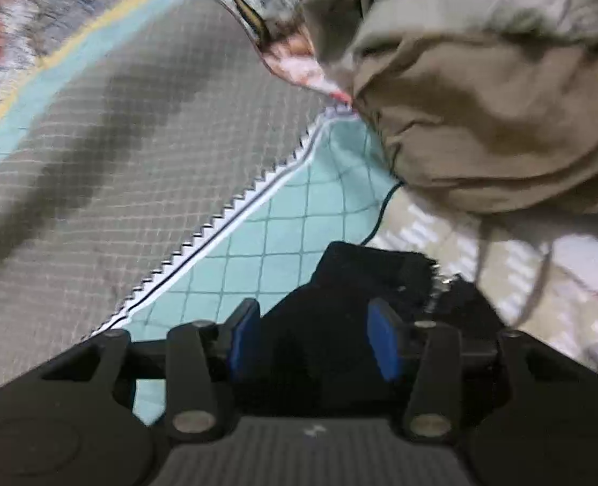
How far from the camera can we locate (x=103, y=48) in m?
0.36

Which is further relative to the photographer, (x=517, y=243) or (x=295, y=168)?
(x=295, y=168)

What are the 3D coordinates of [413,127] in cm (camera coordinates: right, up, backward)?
(5.3, 5.3, -17.7)

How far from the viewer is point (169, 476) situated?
46mm

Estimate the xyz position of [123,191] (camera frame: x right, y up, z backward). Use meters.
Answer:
(-0.161, 0.045, -0.343)

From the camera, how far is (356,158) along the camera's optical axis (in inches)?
10.00

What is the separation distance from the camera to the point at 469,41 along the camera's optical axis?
135 mm

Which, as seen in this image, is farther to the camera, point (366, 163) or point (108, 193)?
point (108, 193)

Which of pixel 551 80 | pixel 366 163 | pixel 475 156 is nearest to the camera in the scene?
pixel 551 80

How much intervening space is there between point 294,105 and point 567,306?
252mm

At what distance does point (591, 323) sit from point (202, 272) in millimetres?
239

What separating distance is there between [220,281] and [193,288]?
21 mm

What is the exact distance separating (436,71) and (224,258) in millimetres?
184

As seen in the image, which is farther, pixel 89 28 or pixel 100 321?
pixel 89 28

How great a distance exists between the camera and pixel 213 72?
15.01 inches

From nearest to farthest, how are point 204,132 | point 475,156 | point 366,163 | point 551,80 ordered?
point 551,80, point 475,156, point 366,163, point 204,132

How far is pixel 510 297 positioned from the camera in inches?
6.82

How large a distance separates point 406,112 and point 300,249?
114 millimetres

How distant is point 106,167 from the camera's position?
1.199ft

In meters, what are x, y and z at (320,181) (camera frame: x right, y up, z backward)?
(0.015, 0.042, -0.273)

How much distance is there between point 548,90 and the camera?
12.0 centimetres

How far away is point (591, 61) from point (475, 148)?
0.210ft

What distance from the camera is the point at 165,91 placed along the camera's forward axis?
1.237 ft
